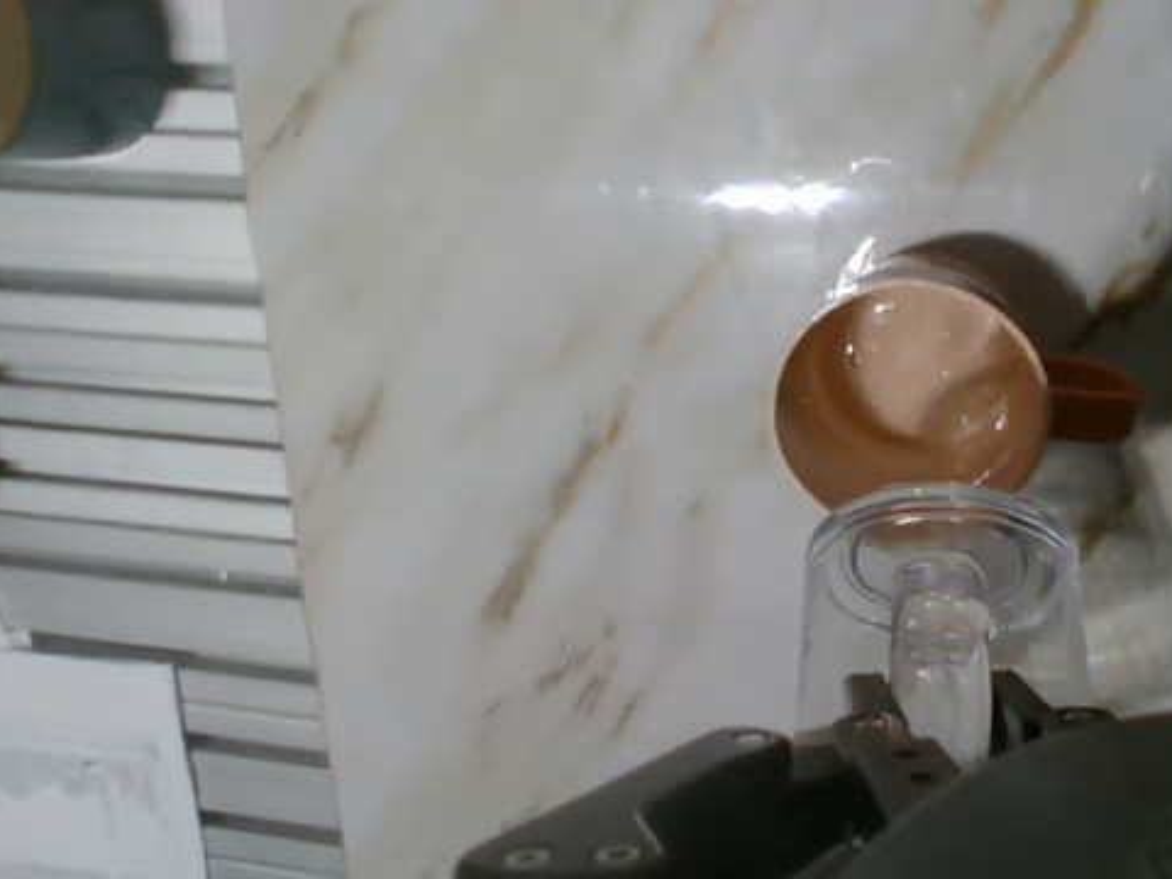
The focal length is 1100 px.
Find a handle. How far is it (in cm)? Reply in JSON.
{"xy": [1095, 394], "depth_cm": 33.5}
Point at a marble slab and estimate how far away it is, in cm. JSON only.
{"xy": [579, 184], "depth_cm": 43.2}
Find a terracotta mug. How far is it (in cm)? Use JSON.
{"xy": [921, 391], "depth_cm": 42.0}
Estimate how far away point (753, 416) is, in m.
0.45
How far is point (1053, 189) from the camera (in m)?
0.40
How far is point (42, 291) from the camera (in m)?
0.50
